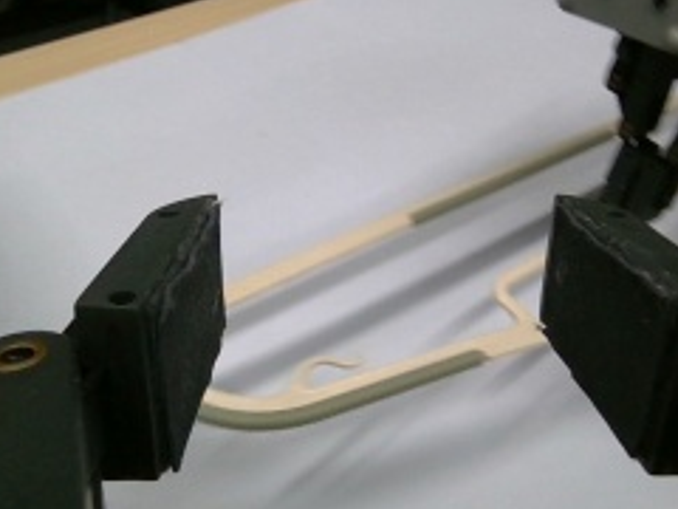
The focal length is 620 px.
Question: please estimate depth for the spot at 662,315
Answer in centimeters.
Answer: Approximately 7.6cm.

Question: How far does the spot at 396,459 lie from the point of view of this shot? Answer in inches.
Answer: Looks like 9.4in.

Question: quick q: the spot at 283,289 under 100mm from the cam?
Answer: no

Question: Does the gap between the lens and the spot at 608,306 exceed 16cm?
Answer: no

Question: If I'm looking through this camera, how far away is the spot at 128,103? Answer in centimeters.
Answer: It's 41.3cm away.

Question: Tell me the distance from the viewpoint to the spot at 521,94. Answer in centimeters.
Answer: Approximately 43.9cm.

